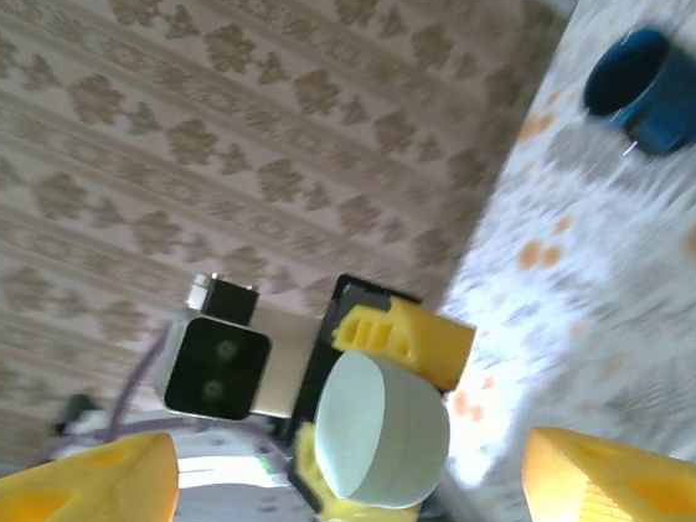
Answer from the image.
Need depth of the spot at (77, 26) from the camera. Measure in metres. A rough figure will do.
about 0.63 m
Need depth of the spot at (52, 392) from the camera. Measure in metres. A rough figure will do.
about 0.70 m
Need depth of the case seen at (381, 430) from the camera. Measure in metres. A rough figure will do.
about 0.13 m
